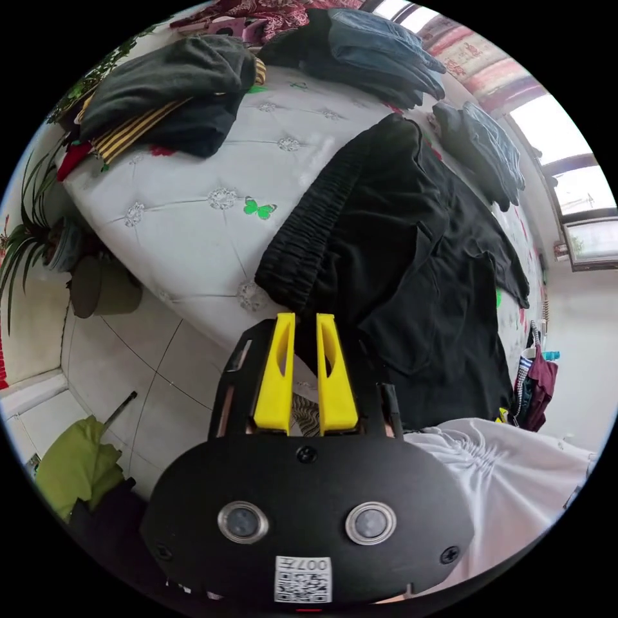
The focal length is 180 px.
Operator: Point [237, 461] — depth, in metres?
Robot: 0.042 m
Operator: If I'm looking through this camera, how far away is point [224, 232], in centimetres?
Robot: 16.1 cm
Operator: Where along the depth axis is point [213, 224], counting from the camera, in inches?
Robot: 6.2 in
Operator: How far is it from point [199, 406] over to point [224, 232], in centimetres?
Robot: 103.6 cm
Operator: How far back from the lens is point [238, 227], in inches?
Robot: 6.5 in
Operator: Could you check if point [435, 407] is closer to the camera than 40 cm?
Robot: yep
